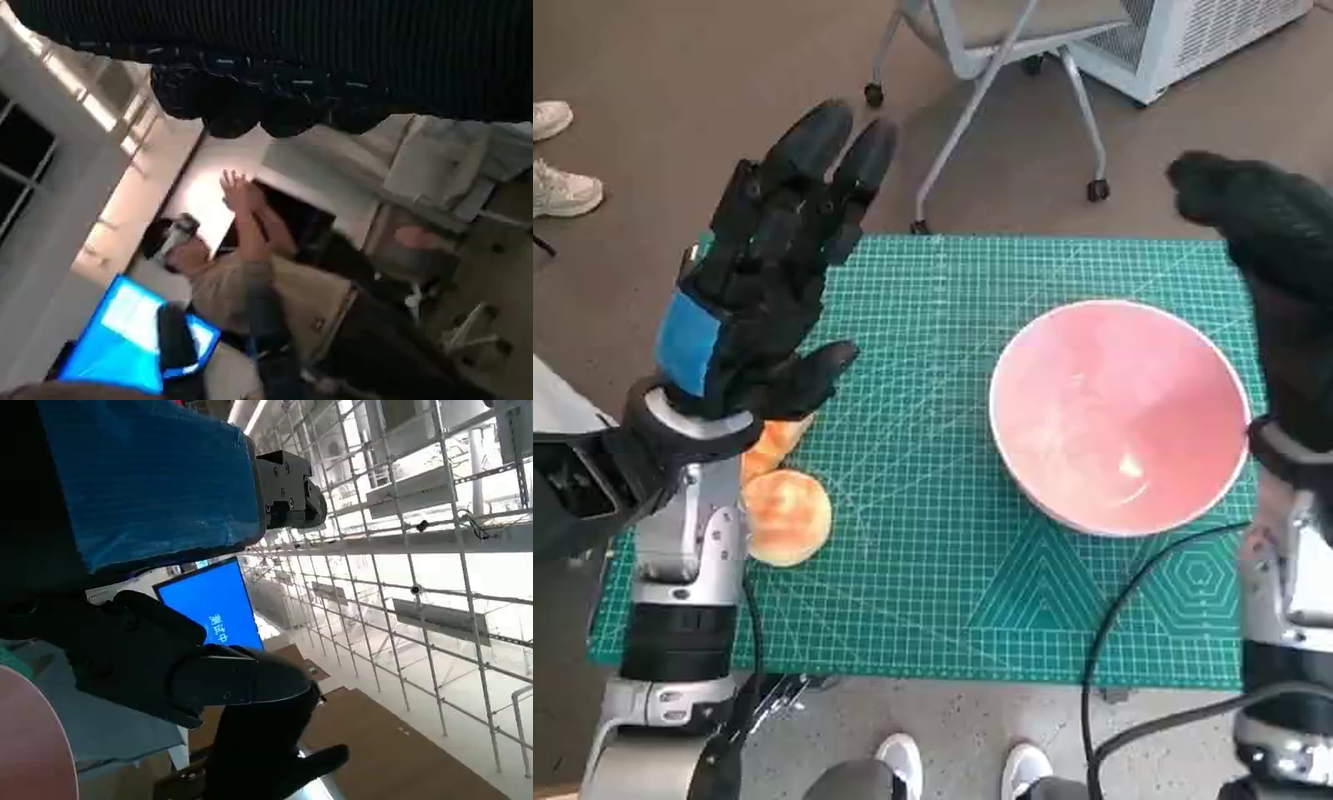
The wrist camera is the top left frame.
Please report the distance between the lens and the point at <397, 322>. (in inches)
It's roughly 71.0 in from the lens.
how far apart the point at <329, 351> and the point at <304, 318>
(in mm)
Somewhere around 136 mm.
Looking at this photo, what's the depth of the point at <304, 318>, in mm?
Its depth is about 1717 mm.
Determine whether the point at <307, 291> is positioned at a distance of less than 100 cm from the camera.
no
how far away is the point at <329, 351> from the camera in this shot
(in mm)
Looks like 1701 mm.
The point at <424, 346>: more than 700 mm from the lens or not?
yes
